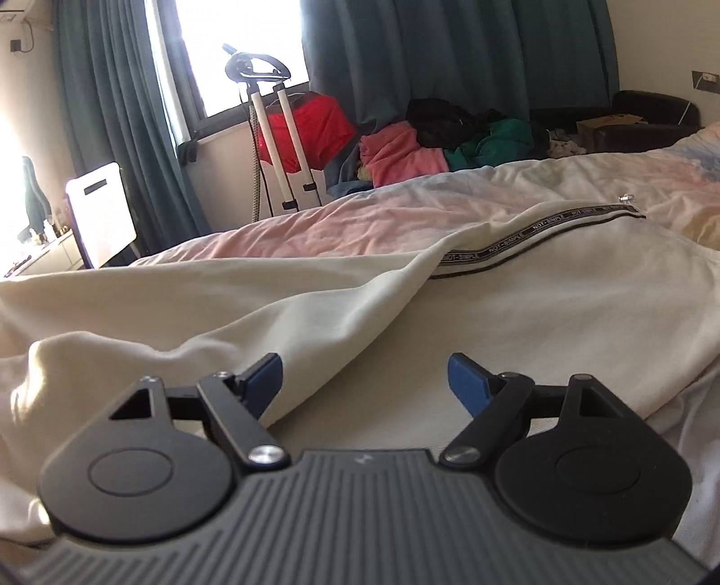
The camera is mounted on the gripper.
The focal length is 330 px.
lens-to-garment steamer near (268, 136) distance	967 mm
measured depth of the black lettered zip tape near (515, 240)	319 mm
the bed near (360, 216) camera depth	478 mm
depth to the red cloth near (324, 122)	1132 mm
